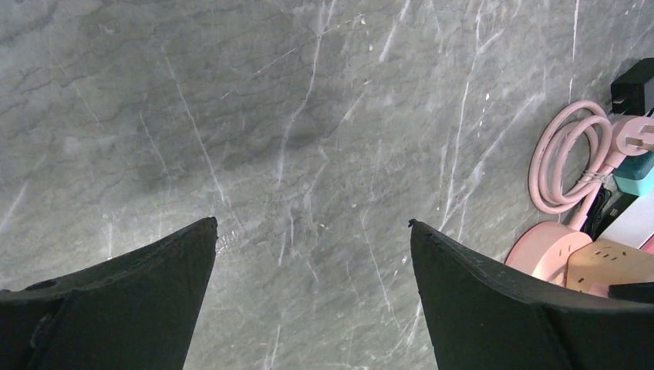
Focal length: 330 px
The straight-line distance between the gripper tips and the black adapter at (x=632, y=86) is 0.346 meters.
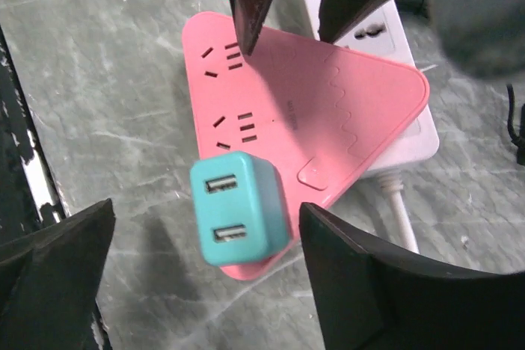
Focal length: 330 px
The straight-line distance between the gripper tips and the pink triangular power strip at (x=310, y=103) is 0.074 meters.
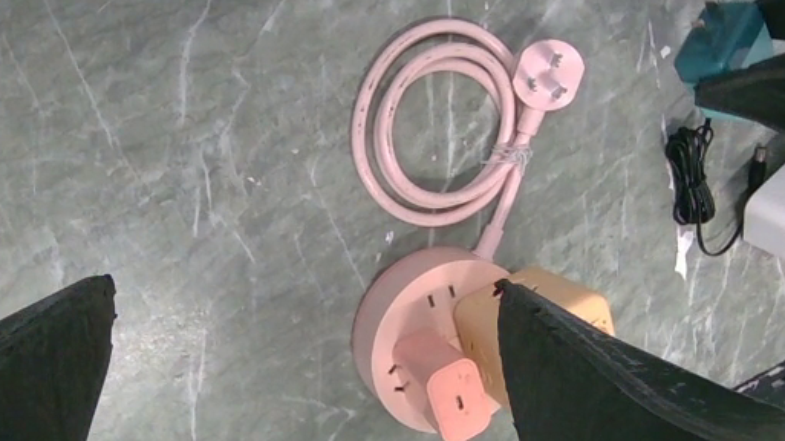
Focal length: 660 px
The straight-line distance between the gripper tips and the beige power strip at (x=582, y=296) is 0.206 meters.
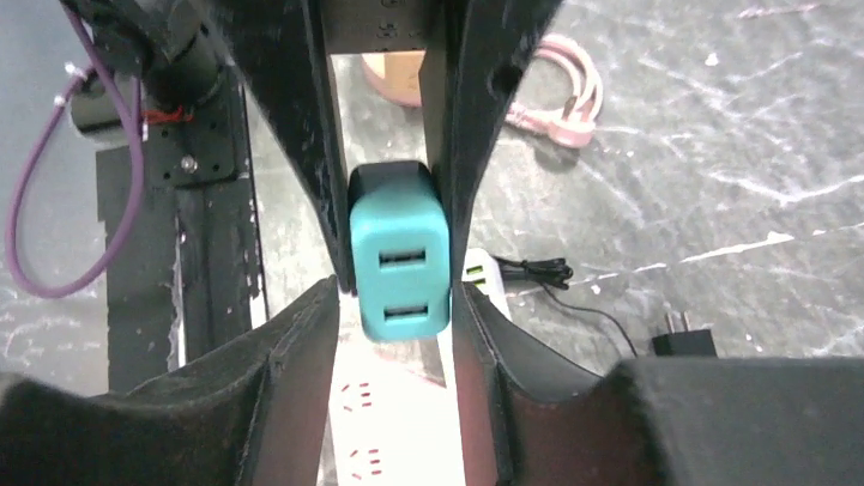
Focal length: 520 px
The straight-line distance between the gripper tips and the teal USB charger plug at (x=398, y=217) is 0.025 meters.
